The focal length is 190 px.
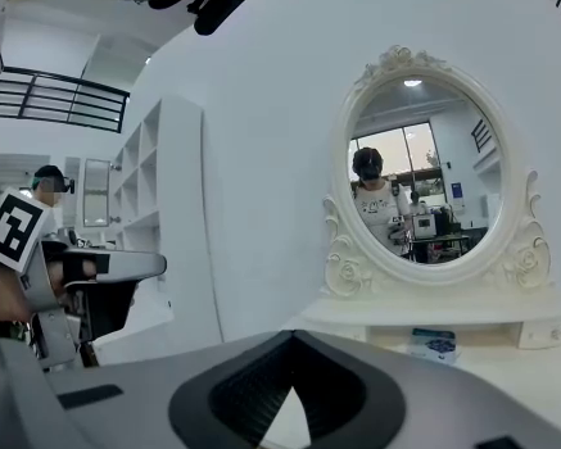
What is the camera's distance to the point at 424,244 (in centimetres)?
45.7

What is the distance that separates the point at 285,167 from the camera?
0.723 meters

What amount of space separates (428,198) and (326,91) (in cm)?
49.9

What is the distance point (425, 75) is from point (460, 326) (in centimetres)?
71.4

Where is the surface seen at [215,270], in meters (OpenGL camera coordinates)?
(-0.347, -0.238, -0.985)

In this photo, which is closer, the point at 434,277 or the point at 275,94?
the point at 434,277

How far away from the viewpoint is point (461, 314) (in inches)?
12.24

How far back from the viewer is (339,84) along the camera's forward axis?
587 mm

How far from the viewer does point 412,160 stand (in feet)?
1.580

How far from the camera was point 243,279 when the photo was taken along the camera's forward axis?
0.865m

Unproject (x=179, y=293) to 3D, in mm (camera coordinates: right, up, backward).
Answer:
(-483, -320, -835)

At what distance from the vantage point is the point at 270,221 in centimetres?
77.0

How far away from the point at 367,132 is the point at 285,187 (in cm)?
34.3

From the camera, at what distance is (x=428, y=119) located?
44.7 centimetres

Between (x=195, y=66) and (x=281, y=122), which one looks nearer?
(x=281, y=122)

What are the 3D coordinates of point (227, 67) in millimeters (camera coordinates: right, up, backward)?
(-310, 906, -940)

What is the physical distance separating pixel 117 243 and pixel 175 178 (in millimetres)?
1030

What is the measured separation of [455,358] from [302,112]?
87.2cm

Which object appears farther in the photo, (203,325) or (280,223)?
(203,325)

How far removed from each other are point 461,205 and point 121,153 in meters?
2.079

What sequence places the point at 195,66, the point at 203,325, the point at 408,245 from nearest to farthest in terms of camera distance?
the point at 408,245 → the point at 203,325 → the point at 195,66

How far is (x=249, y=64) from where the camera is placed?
2.757 feet

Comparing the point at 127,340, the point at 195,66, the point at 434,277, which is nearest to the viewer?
the point at 434,277
